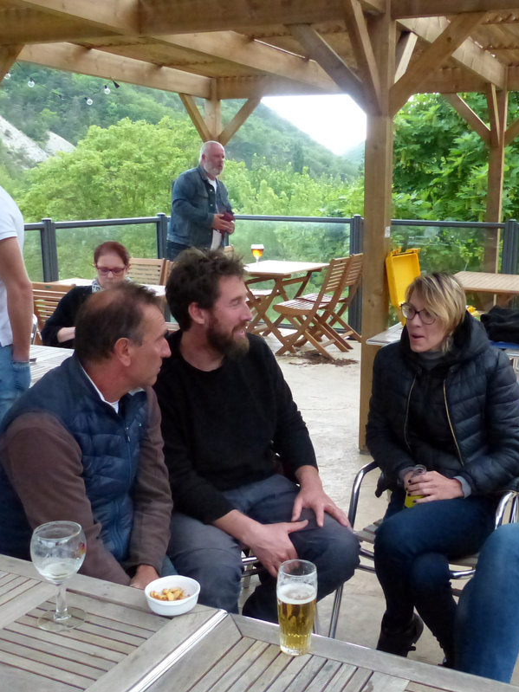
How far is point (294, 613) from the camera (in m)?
1.289
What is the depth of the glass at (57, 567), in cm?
139.5
